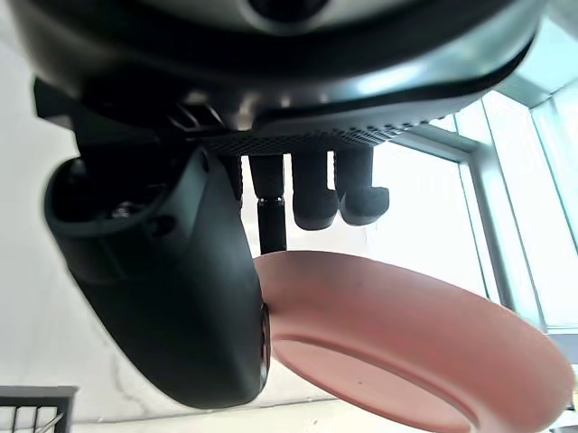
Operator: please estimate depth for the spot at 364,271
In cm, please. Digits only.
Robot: 9.1
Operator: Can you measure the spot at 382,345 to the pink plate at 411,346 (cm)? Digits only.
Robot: 0.8
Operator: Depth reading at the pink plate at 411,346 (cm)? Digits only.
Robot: 8.4
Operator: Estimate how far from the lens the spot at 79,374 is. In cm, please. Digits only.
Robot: 55.6
